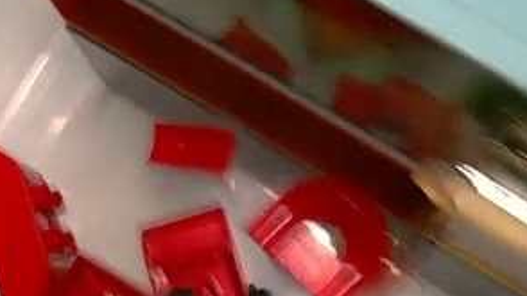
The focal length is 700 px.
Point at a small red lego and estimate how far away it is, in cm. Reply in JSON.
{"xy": [323, 205], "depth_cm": 25.6}
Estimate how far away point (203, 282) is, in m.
0.254
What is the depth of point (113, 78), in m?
0.331
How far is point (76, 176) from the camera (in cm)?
35.9
